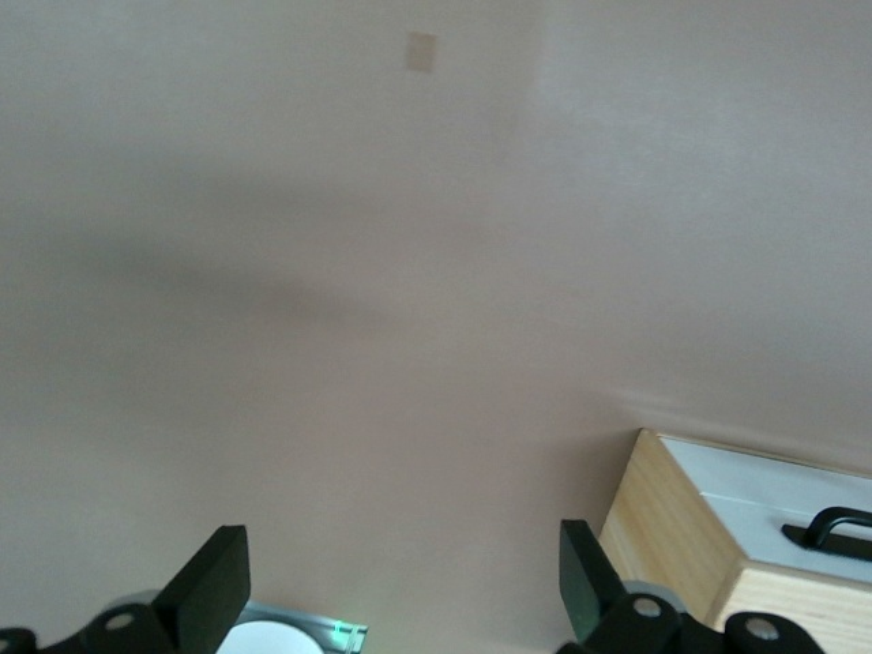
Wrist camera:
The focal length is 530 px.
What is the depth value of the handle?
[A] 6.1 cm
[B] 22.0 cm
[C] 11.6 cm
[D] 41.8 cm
[D]

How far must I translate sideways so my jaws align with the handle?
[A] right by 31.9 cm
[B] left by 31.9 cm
[A]

